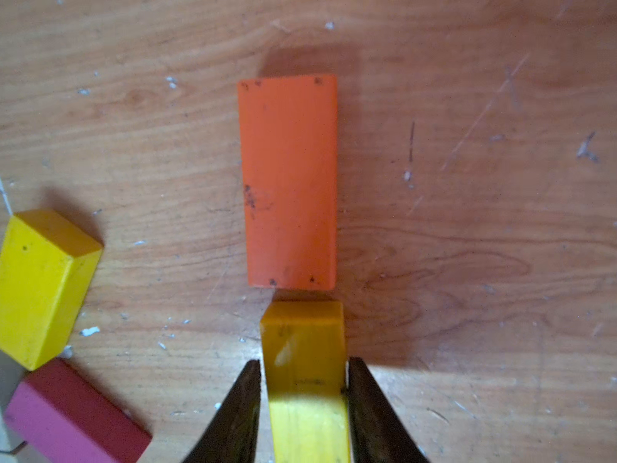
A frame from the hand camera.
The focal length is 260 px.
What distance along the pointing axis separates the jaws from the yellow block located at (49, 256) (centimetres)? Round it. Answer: 2cm ahead.
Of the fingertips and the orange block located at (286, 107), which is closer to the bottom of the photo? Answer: The fingertips are nearer the bottom of the photo than the orange block located at (286, 107).
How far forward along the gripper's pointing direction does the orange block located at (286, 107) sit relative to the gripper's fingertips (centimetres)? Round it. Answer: 2cm more.
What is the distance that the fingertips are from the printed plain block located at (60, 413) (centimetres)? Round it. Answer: I estimate 11cm.
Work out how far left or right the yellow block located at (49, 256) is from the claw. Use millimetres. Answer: Best guess: 100mm left.
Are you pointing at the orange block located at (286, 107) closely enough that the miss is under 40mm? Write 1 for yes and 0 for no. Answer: 0
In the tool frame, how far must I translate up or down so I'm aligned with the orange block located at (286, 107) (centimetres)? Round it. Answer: Shift 8cm up.
